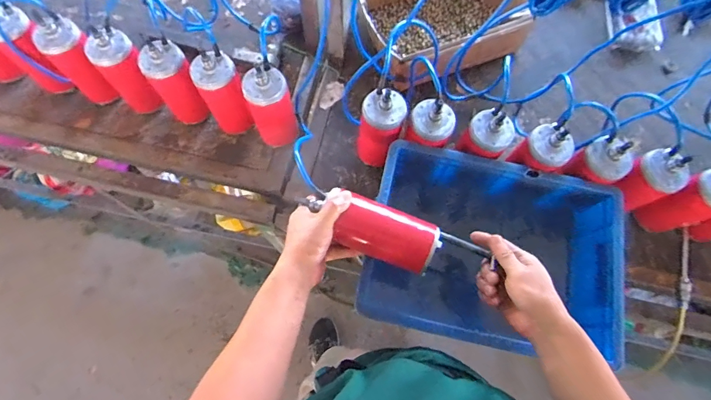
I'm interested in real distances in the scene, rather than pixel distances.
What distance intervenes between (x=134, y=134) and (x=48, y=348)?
1097mm

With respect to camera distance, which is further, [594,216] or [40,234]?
[40,234]

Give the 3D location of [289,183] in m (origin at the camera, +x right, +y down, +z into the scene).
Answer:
(-0.137, -0.035, 0.810)

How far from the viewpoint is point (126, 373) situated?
1374mm

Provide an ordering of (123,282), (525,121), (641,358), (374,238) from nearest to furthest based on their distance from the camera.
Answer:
1. (374,238)
2. (525,121)
3. (641,358)
4. (123,282)

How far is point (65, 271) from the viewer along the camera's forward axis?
1542 mm

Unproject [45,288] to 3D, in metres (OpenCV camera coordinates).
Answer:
(-1.210, 0.346, 1.515)

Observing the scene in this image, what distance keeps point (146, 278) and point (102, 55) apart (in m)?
1.037

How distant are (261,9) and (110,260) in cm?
112.0

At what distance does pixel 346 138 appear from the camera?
2.663ft

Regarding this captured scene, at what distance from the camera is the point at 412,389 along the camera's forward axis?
41.1 centimetres

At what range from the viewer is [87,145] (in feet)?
2.604

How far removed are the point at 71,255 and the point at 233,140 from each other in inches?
46.66

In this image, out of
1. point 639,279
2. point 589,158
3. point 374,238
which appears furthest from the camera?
point 639,279

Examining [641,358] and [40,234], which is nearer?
[641,358]

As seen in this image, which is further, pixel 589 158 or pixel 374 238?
pixel 589 158

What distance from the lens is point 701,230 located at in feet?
2.334

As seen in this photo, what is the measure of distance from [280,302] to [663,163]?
2.085 ft

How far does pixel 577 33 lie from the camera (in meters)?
0.909

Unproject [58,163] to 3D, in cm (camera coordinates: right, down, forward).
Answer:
(-59.2, -7.3, 77.4)

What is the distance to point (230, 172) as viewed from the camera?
0.800m

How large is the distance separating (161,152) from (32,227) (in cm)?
118.5

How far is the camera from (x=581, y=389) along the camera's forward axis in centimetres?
45.0
